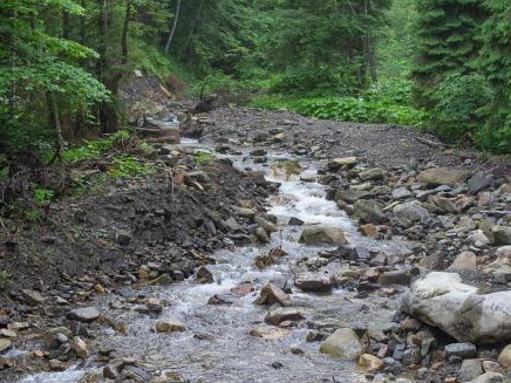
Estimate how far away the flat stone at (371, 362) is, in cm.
756.2
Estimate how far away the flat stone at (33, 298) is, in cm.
872.3
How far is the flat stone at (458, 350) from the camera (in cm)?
739.6
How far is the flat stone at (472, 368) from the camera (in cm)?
694.9
